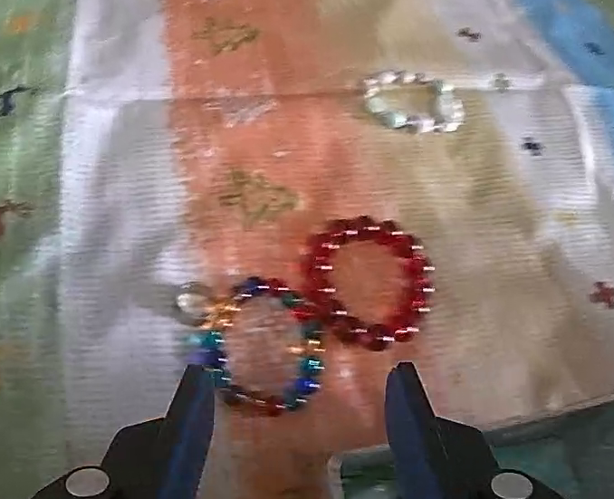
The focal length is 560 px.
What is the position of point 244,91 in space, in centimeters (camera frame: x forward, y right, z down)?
(33.2, -3.8, -9.8)

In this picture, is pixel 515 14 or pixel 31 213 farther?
pixel 515 14

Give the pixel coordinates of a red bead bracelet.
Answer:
(367,293)

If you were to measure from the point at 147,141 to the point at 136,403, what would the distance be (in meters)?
0.147

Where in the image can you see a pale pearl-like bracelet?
[414,102]

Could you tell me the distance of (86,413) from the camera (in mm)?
216

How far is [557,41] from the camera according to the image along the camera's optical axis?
43.0cm

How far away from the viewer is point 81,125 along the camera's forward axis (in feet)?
0.961

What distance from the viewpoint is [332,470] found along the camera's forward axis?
0.551 ft

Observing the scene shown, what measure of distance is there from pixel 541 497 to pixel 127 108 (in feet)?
0.977

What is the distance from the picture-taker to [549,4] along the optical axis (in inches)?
18.29

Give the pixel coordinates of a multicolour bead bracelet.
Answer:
[266, 359]

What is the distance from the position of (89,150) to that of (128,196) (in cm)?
3.9

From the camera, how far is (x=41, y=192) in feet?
0.875

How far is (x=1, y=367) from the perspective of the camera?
0.711 feet

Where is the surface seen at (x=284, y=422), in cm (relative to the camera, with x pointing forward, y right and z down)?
(23.6, -1.0, 7.6)

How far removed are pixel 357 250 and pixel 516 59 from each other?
23.2cm

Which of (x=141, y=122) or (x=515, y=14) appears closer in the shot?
(x=141, y=122)

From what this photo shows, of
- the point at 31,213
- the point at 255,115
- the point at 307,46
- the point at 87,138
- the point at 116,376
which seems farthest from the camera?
the point at 307,46

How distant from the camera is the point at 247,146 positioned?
0.310 meters
